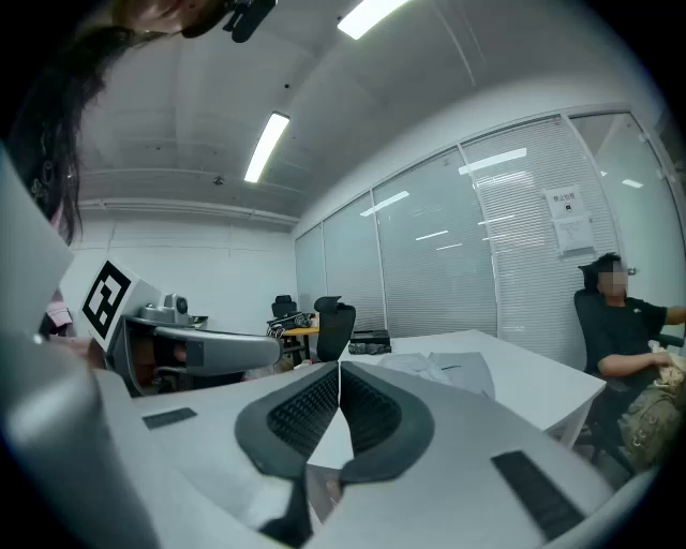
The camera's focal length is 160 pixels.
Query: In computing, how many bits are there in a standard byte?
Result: Eight bits
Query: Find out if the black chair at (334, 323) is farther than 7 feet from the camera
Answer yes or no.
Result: no
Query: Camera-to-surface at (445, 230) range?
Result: roughly 4.2 feet
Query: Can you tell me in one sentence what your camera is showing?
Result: A gripper with dark jaws is in front of a white table in an office with glass partitions, black chairs and a person in a black top seated on the right.
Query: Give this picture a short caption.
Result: Gripper view of an office table
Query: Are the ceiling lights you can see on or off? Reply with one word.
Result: On
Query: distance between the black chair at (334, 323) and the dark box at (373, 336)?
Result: roughly 1.5 feet
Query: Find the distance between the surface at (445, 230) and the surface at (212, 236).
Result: roughly 11.7 feet
